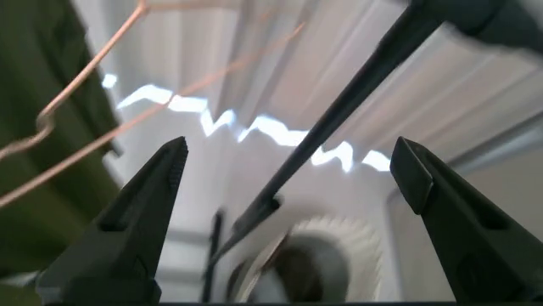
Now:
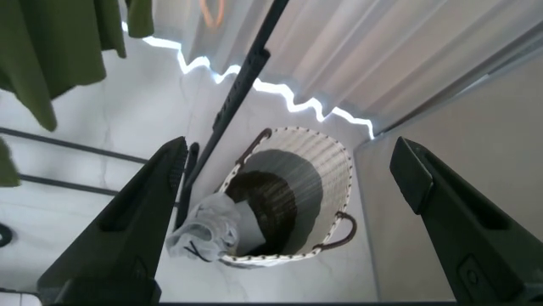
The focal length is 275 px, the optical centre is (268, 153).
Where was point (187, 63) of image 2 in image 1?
[214, 120]
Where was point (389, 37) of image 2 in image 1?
[424, 90]
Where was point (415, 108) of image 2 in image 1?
[456, 153]
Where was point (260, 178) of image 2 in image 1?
[286, 248]
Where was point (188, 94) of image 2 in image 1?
[214, 154]
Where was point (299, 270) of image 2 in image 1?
out of view
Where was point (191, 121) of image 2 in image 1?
[216, 184]
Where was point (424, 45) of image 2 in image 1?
[465, 95]
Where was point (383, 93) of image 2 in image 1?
[420, 137]
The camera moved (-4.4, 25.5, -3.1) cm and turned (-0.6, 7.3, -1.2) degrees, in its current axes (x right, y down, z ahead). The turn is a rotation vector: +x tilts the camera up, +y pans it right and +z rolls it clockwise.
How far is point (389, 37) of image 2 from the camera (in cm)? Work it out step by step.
Match in image 1: (424, 90)
Lens distortion: small
With the camera's turn undone = (424, 90) rotated by (0.6, -7.3, 1.2) degrees = (382, 94)
Parallax in y = 94 - 37 = 57 px
Pixels from centre = 94 - 153 = -59 px
Depth = (focal length × move down - pixels from centre × move ahead) / parallax = (275 × 25.5 - (-59) × (-3.1)) / 57 = (7012.5 - 182.9) / 57 = 6829.6 / 57 = 119.8 cm
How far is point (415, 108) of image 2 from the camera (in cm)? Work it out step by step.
Match in image 1: (456, 153)
Lens distortion: small
With the camera's turn undone = (456, 153) rotated by (0.6, -7.3, 1.2) degrees = (408, 154)
Parallax in y = 154 - 108 = 46 px
Pixels from centre = 154 - 153 = 1 px
Depth = (focal length × move down - pixels from centre × move ahead) / parallax = (275 × 25.5 - 1 × (-3.1)) / 46 = (7012.5 - (-3.1)) / 46 = 7015.6 / 46 = 152.5 cm
